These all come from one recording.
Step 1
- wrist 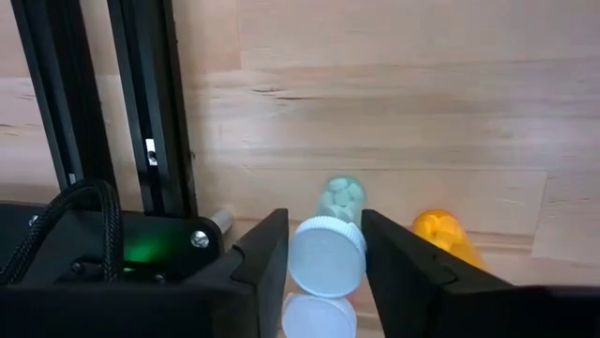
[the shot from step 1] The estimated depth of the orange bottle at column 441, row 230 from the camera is 14.2 centimeters.
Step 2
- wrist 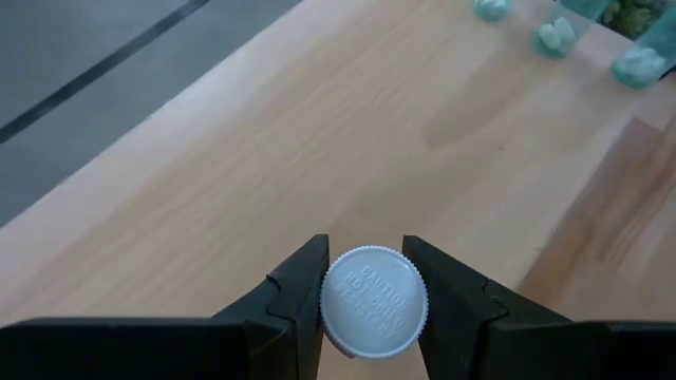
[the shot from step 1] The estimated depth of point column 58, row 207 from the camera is 15.5 centimeters.
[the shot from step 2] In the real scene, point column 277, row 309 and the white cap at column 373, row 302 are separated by 2.8 centimeters, point to point.
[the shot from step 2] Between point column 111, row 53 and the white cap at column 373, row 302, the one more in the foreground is the white cap at column 373, row 302.
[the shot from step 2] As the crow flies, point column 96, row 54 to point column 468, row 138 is 152.6 centimeters.
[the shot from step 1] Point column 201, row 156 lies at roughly 17.3 centimeters from the camera.
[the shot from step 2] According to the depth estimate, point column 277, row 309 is 6.1 centimeters from the camera.
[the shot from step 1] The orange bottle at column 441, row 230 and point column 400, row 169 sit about 3.4 centimeters from each other.
